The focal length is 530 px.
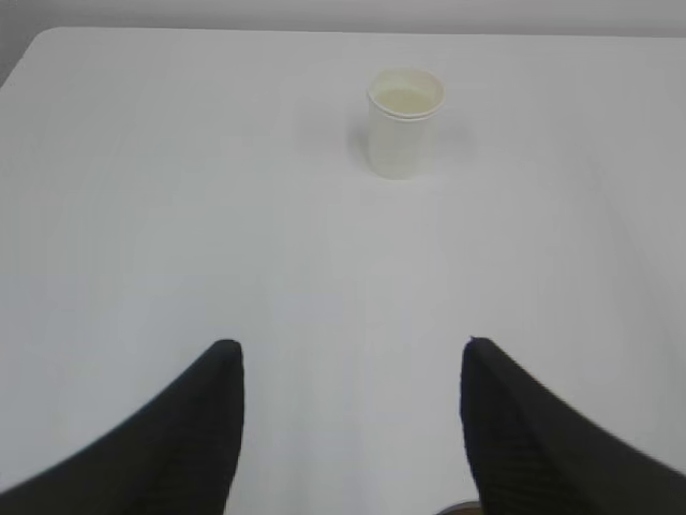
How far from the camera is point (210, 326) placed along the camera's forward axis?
403 mm

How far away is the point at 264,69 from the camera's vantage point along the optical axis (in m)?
0.628

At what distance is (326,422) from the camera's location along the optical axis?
35.9 centimetres

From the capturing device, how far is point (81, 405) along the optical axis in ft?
1.185

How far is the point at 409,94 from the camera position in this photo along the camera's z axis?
49.7 cm

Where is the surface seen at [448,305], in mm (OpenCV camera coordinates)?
(85, 52, 423)

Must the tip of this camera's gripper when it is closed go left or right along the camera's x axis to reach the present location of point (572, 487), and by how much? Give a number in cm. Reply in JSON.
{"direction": "right", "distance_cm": 2.6}

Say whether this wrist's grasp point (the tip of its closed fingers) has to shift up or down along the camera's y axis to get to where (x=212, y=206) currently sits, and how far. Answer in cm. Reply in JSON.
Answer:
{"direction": "up", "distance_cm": 6.2}

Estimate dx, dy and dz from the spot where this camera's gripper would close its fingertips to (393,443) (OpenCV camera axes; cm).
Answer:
(3.1, 10.3, 23.0)

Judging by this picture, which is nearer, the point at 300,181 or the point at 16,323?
the point at 16,323

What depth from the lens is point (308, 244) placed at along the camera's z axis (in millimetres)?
458

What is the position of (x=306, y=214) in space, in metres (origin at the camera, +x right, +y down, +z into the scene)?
(-0.034, -0.024, 0.481)

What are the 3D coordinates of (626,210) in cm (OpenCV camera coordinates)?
(26.4, -2.7, 49.6)

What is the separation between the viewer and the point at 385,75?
48.5cm

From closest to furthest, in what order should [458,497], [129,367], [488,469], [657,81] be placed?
[488,469], [458,497], [129,367], [657,81]

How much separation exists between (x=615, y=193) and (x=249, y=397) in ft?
1.275

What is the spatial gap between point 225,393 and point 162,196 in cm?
41.7

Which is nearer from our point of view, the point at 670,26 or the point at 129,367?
the point at 129,367

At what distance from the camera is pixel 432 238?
467 mm

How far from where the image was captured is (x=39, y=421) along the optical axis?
35.3 centimetres

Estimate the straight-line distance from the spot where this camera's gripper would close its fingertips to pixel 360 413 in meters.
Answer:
0.258

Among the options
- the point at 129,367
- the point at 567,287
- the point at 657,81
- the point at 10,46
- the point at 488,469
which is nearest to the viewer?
the point at 488,469

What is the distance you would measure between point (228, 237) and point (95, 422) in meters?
0.175

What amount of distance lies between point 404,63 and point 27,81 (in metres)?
0.433

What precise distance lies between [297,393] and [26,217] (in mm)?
293

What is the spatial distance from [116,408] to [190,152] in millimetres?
262

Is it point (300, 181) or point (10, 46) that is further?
point (10, 46)
